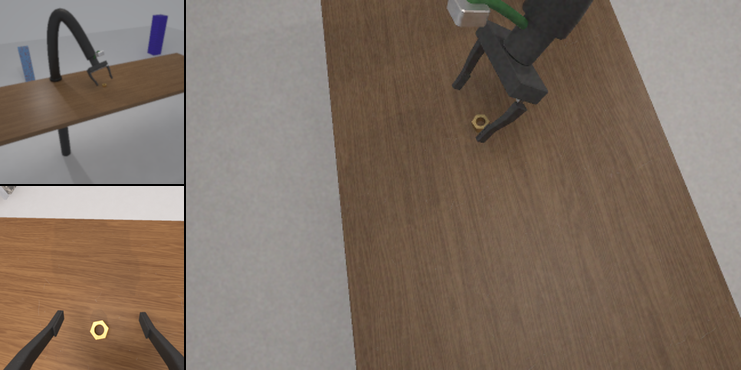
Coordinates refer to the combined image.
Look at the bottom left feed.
**If I drew a straight line from pixel (59,289) to pixel (50,196), how long would it be (millimeters)?**
about 1937 mm

**Estimate the camera's range to the nut at (94,331). In millimeters, please.**
about 193 mm

**What's the z-distance of pixel (177,313) from the camera (millimeters)?**
about 185 mm

